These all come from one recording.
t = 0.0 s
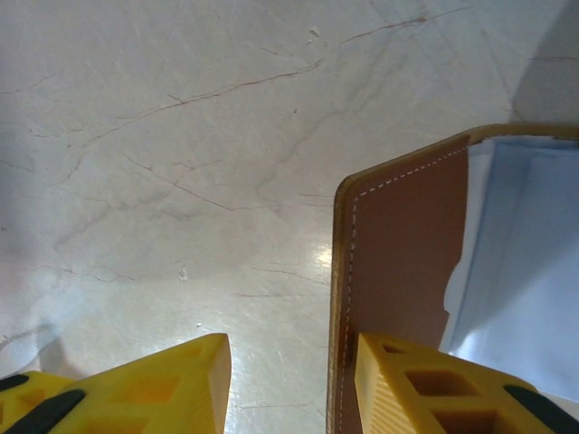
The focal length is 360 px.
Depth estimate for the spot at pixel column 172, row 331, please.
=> Approx. 8.7 in
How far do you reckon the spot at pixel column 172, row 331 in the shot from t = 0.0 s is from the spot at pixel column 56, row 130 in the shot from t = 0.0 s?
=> Approx. 5.2 in
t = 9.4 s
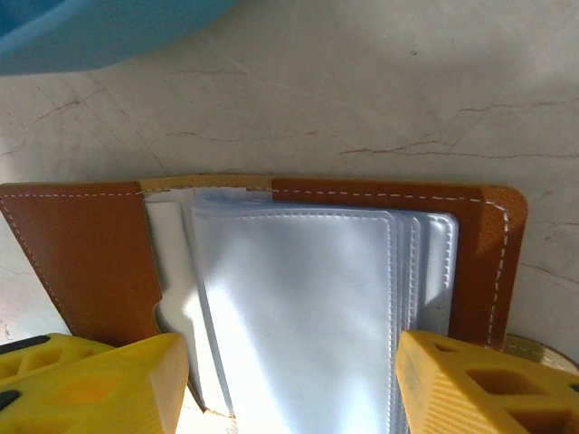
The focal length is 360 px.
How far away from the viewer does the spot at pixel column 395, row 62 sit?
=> Approx. 3.0 in
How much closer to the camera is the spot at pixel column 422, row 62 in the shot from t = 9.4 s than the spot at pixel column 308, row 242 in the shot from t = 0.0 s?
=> 3.4 in
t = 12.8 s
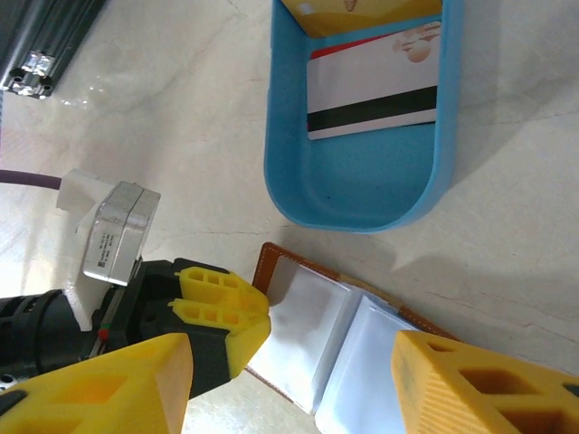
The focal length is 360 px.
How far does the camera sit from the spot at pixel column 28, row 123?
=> Approx. 21.0 in
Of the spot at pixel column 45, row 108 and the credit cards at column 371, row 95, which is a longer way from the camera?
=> The spot at pixel column 45, row 108
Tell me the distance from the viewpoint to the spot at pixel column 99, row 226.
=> Approx. 6.6 in
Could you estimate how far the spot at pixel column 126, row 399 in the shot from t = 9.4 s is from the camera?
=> Approx. 2.4 in
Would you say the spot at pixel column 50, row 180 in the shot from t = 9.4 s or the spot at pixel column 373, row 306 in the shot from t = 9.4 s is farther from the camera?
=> The spot at pixel column 50, row 180 in the shot from t = 9.4 s
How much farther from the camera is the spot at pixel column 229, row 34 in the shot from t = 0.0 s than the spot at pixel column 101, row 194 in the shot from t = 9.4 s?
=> 0.9 in
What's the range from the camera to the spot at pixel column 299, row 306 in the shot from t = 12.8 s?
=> Approx. 9.8 in
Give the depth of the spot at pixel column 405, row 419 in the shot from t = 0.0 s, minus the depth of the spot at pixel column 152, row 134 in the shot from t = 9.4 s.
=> -2.0 in
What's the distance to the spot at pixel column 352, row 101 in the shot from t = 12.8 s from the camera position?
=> Approx. 8.8 in
